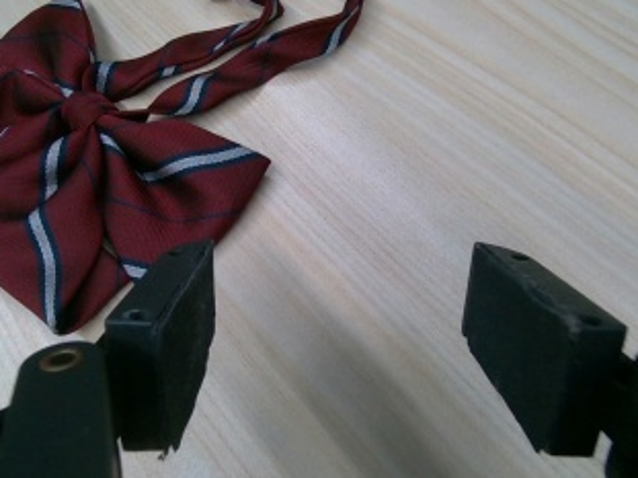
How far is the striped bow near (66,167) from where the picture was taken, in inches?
5.6 in
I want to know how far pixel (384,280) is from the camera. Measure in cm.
14.0 cm
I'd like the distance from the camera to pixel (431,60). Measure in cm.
16.8 cm
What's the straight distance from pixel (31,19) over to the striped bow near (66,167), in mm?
77 mm
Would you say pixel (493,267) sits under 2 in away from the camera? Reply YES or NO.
NO
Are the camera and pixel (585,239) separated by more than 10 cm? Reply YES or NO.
YES
